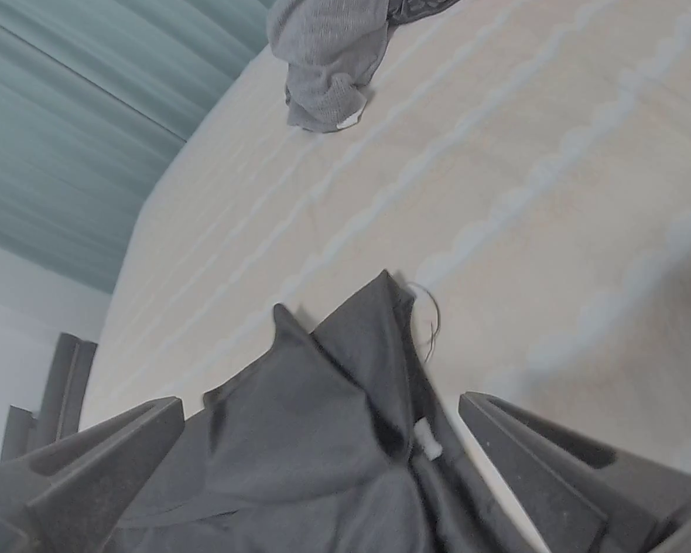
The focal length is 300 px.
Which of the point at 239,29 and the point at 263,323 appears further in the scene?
the point at 239,29

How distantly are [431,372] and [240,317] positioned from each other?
205mm

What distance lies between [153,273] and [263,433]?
570 mm

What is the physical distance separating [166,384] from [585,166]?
48.1 cm

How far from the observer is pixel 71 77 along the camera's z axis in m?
0.917

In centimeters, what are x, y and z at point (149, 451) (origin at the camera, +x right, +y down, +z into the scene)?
(-5.3, 5.0, 6.8)

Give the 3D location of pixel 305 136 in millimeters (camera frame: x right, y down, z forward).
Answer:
(-48, -176, 356)

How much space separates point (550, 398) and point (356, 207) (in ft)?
0.615

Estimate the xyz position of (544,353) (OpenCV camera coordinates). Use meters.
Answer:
(0.093, 0.036, 0.127)

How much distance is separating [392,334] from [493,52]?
0.240 meters

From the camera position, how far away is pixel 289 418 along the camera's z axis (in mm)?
189

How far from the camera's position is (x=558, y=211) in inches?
5.58

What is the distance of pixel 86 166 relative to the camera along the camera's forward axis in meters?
1.292

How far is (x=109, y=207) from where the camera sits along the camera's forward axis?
1536 mm

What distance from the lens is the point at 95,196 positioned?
57.14 inches

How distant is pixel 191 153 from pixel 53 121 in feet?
3.507

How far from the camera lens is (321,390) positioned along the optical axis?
0.181 meters

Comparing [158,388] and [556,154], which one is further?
[158,388]

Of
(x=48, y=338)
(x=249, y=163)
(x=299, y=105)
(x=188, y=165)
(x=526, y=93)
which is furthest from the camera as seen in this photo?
(x=48, y=338)

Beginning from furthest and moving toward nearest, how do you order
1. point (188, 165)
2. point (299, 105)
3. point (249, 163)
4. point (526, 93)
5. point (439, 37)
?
point (188, 165), point (249, 163), point (299, 105), point (439, 37), point (526, 93)

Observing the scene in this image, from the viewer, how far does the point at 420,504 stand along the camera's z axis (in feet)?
0.407

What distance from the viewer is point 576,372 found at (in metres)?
0.115

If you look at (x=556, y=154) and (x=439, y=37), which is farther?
(x=439, y=37)
